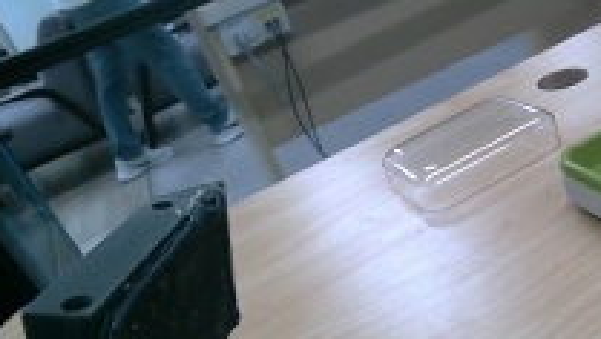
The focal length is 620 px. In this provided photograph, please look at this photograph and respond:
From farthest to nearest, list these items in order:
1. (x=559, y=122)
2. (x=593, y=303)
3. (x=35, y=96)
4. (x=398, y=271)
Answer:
(x=35, y=96) > (x=559, y=122) > (x=398, y=271) > (x=593, y=303)

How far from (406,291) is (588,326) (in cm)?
11.9

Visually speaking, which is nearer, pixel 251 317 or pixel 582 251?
pixel 582 251

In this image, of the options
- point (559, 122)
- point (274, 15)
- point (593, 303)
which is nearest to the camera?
point (593, 303)

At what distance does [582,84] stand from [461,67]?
101.9cm

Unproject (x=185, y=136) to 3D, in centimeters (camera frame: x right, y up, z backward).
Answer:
(-57.1, 16.4, -338.9)

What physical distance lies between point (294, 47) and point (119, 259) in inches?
55.74

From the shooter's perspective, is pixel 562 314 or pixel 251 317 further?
pixel 251 317

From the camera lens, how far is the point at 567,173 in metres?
0.36

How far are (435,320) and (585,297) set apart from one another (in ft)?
0.28

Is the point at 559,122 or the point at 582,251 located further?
the point at 559,122

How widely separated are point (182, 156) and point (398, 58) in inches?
69.83

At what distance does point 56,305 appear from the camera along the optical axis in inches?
2.76

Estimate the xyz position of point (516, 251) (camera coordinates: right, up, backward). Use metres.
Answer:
(0.135, -0.052, -0.373)

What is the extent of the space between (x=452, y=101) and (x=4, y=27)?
3527mm

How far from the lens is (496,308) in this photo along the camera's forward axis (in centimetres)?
33.6

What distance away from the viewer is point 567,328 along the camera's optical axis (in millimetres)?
298

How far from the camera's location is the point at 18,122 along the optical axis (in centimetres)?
288.8

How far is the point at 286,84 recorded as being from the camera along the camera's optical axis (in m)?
1.49

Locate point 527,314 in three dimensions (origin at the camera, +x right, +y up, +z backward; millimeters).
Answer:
(124, -79, -321)

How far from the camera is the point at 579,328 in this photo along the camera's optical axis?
0.29 metres

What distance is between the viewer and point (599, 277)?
32.1cm

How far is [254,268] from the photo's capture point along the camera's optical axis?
494 millimetres
